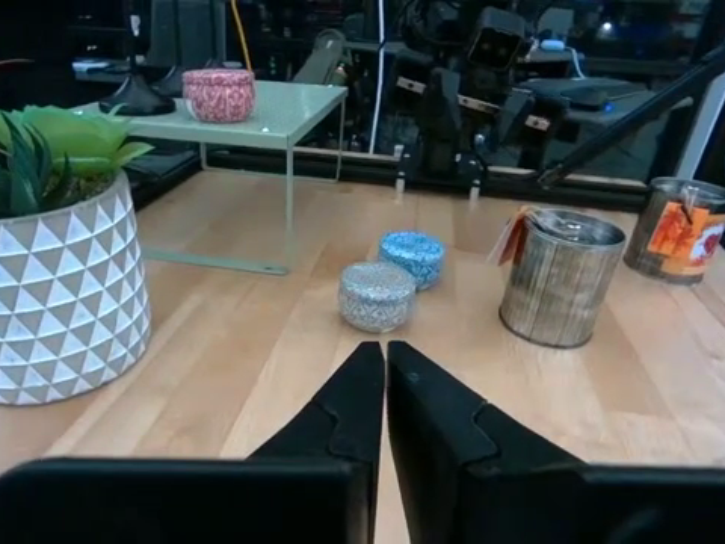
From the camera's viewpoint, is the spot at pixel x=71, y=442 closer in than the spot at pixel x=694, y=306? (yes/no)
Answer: yes
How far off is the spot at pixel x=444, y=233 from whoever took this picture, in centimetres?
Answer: 58.3cm
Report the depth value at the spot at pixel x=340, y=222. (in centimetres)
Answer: 59.1cm
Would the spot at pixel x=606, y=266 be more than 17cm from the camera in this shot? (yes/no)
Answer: yes
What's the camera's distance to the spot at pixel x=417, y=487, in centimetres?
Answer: 7.8cm
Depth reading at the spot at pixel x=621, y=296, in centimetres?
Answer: 47.6cm
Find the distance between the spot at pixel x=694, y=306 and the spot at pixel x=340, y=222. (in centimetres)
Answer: 36.8cm
